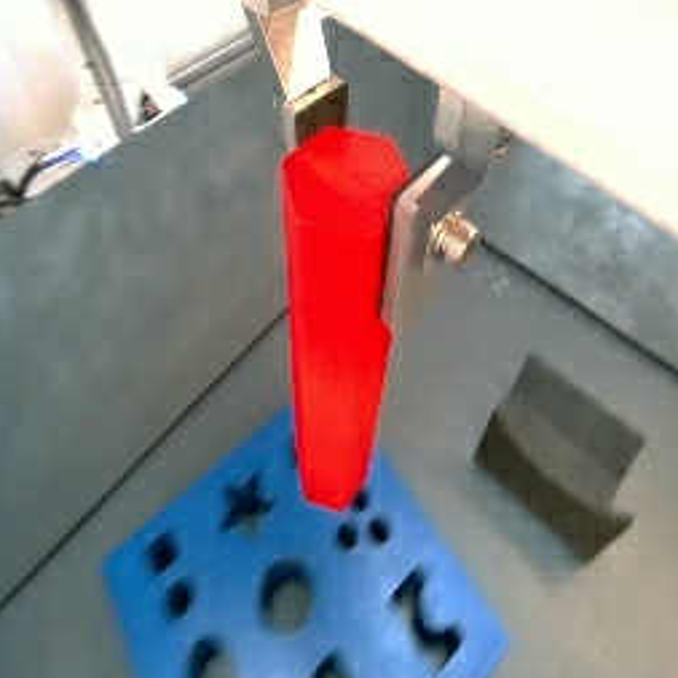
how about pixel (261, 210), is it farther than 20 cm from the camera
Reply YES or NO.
YES.
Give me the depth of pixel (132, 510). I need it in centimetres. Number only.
40
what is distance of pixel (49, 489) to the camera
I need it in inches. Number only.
15
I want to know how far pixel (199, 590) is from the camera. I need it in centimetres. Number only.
32
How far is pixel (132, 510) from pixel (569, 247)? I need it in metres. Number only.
0.55
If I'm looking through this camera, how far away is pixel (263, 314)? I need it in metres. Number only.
0.50
